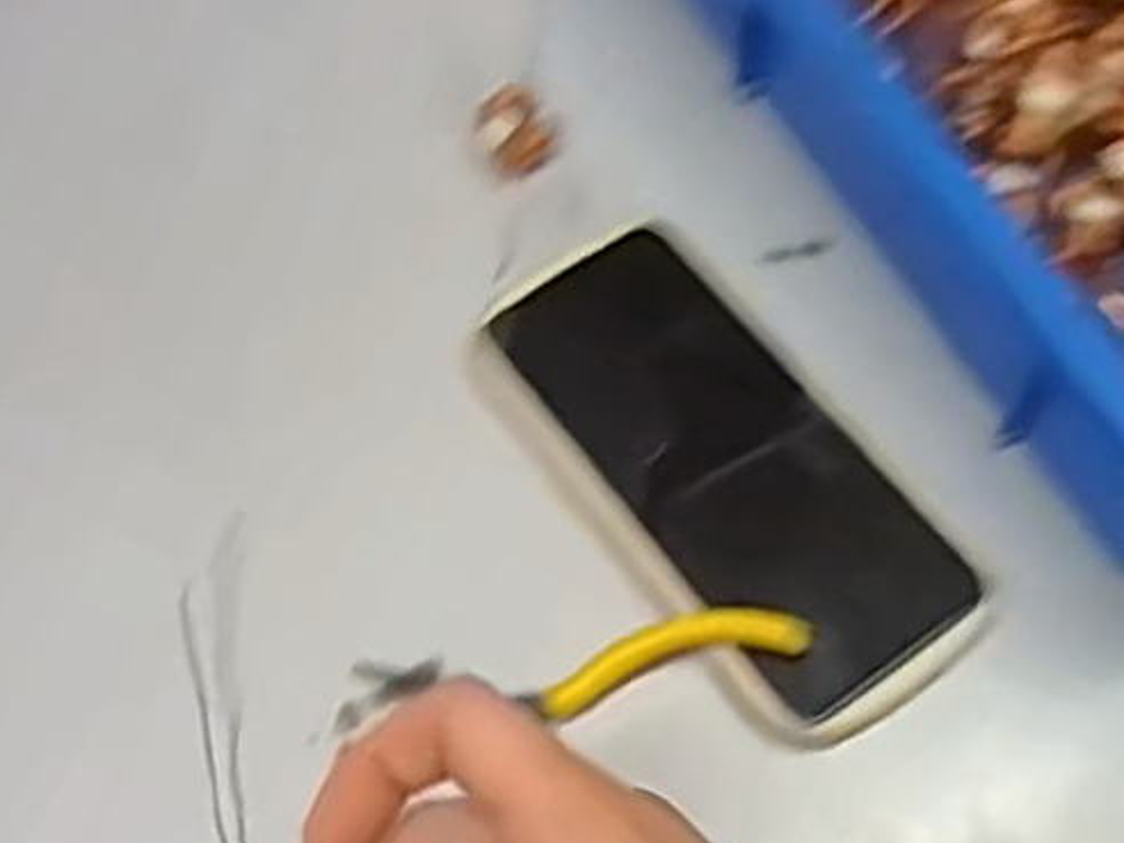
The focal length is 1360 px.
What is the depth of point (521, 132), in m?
0.447
